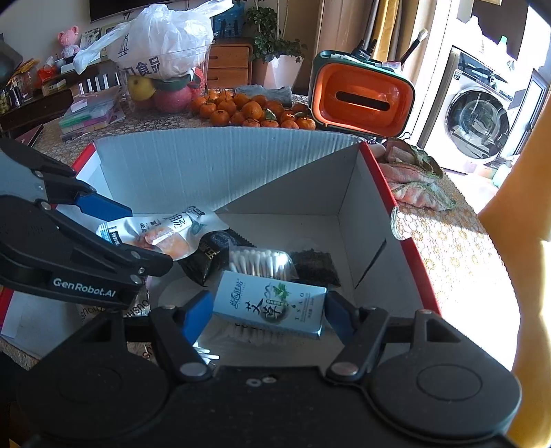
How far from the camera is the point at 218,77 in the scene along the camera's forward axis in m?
1.36

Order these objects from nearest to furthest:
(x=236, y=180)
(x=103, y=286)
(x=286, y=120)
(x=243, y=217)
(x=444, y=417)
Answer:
(x=444, y=417), (x=103, y=286), (x=236, y=180), (x=243, y=217), (x=286, y=120)

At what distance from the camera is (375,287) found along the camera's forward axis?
0.19m

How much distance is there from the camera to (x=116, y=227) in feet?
0.63

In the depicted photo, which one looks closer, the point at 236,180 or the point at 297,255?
the point at 297,255

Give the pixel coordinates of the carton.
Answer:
(272,303)

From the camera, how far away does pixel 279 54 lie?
49.01 inches

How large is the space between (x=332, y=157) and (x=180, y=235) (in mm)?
160

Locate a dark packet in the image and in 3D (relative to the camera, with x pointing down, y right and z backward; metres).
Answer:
(315,267), at (0.027, 0.038, -0.214)

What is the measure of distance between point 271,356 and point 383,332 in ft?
0.47

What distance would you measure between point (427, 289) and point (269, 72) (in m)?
1.59

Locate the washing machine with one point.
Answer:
(479,121)

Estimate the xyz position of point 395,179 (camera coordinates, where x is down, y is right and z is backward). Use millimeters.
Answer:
(-79, 177, -327)

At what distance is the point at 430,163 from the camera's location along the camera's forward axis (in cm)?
34.4

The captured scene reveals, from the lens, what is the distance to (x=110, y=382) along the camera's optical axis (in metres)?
0.04

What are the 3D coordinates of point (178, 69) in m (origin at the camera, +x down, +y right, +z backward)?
(-0.318, -0.177, -0.393)

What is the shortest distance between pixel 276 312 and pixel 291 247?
0.14 m

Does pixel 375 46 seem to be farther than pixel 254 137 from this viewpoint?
Yes

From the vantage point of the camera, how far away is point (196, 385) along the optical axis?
0.05 meters

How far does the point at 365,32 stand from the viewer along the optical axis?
93.5 centimetres
